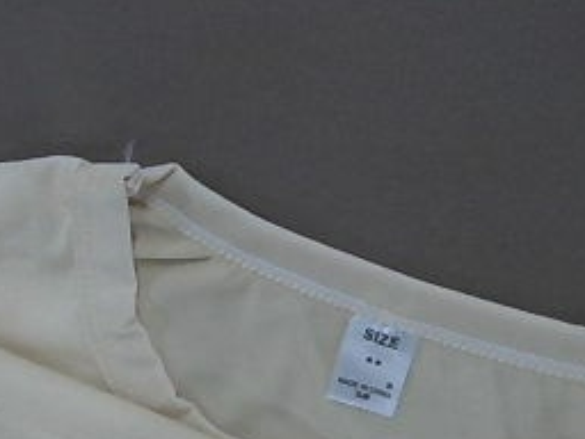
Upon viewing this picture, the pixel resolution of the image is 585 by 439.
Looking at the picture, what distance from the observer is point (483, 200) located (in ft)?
0.973

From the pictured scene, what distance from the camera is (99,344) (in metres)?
0.314

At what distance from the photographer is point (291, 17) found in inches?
11.79

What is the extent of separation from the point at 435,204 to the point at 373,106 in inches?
1.30

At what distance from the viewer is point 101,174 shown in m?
0.308

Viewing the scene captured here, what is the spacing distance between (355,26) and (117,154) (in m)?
0.079

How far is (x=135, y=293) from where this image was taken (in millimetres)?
311

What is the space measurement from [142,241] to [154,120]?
3.5 cm

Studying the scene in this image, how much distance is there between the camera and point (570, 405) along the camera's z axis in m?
0.297

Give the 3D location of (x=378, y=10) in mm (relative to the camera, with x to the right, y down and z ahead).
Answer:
(24, -59, 296)

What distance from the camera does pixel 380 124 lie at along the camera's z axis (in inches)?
11.76

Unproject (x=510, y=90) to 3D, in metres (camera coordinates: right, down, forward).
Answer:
(0.061, -0.036, 0.293)

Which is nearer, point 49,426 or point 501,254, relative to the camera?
point 501,254

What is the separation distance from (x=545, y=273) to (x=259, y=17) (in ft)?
0.357

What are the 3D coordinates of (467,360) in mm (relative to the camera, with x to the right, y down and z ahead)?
(50, 40, 300)

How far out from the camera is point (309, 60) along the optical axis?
300 millimetres

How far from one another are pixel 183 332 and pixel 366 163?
0.073 metres

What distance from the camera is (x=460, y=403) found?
0.302 m

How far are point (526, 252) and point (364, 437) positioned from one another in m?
0.071
